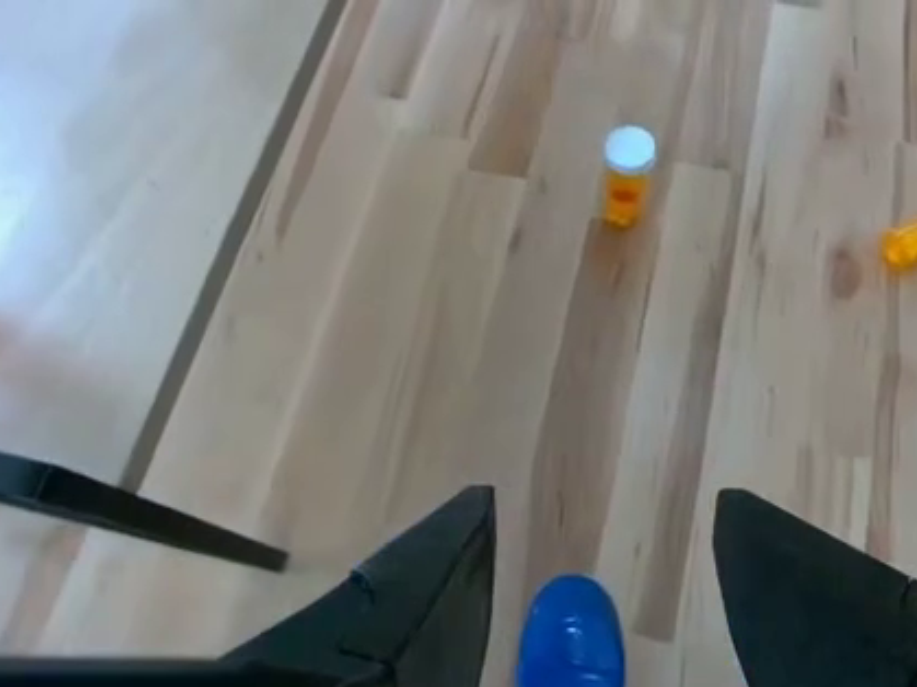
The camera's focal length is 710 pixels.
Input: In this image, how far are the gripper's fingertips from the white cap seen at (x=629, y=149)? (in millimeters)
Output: ~302 millimeters
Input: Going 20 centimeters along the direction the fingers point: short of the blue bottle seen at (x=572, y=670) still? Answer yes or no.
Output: No
